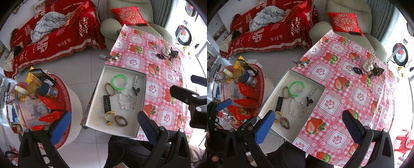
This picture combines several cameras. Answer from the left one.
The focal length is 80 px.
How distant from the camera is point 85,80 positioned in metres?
0.99

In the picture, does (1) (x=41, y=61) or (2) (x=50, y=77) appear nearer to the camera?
(2) (x=50, y=77)

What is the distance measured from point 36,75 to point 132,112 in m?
0.68

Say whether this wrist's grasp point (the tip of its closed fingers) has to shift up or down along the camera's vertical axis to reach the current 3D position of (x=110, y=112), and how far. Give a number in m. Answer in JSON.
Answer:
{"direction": "down", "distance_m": 0.064}

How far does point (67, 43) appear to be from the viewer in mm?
887

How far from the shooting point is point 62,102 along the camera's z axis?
1.749ft

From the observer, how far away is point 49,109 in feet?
1.50

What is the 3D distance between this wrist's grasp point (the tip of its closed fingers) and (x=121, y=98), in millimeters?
220

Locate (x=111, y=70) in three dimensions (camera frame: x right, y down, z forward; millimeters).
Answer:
(34, -86, 386)

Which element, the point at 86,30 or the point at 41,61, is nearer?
the point at 86,30

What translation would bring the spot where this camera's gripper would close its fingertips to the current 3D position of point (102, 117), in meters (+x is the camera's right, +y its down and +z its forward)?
(-0.009, 0.087, 0.186)

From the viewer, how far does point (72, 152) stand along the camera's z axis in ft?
2.31

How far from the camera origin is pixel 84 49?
1165 mm

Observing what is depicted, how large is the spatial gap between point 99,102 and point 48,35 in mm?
1291

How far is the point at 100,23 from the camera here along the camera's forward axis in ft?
2.41

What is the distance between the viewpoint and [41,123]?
0.38 m

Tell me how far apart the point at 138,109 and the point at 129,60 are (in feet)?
0.88

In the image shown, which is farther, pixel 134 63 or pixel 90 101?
pixel 134 63

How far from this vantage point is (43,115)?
1.404 ft

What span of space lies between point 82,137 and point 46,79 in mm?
719

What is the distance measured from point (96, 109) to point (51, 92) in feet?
1.33

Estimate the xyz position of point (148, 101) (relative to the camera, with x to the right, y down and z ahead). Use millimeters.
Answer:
(208, 63, 329)

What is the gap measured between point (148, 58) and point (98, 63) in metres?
0.76

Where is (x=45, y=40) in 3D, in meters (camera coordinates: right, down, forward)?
(-0.876, -0.708, 0.782)

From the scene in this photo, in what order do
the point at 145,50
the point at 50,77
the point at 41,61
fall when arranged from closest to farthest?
the point at 145,50 < the point at 50,77 < the point at 41,61

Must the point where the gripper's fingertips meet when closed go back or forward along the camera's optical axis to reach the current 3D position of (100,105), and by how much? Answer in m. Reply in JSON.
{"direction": "forward", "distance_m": 0.205}

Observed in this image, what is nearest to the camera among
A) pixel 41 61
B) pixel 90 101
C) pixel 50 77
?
pixel 90 101
